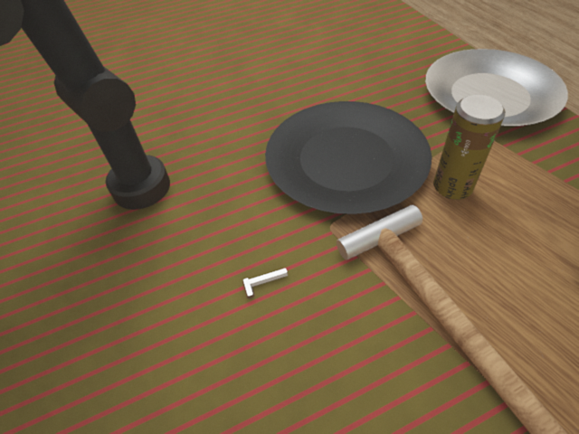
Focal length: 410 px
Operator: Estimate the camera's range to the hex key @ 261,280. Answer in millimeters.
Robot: 487 millimeters.
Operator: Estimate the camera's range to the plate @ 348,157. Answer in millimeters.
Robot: 614 millimeters.
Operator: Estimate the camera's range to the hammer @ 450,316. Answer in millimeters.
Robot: 427 millimeters.
